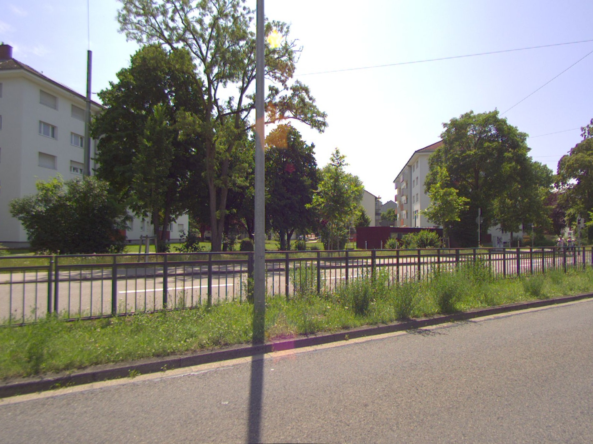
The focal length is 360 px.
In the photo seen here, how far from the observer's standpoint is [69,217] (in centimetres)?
1712

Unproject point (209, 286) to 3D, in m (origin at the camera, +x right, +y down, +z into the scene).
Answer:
(-2.18, 1.54, 9.05)

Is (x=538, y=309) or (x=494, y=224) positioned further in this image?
(x=494, y=224)

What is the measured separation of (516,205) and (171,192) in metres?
39.6

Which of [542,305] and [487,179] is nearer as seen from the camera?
[542,305]

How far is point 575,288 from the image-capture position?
8537mm

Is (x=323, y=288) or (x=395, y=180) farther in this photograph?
(x=395, y=180)

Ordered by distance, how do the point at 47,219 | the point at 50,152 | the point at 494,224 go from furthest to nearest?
the point at 494,224
the point at 50,152
the point at 47,219

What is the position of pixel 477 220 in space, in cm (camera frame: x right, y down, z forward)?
(1725, -13, 3505)

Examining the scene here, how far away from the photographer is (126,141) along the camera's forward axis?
26175 mm

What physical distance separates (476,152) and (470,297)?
103 feet

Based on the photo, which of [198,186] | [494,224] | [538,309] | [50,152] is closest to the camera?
[538,309]

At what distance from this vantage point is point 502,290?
754 cm

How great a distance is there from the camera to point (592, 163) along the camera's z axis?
44306 millimetres

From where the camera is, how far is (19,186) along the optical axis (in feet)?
97.9

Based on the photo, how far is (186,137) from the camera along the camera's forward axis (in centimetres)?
2274

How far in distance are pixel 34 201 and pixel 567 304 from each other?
65.0 feet

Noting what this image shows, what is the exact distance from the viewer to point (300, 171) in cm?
2988

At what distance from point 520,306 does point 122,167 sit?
20188 mm

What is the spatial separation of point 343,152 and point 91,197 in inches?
525

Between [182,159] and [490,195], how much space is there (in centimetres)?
3154

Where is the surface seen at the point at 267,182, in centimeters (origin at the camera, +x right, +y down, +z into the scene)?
(-213, -271, 2624)

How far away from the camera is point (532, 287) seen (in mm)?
8079
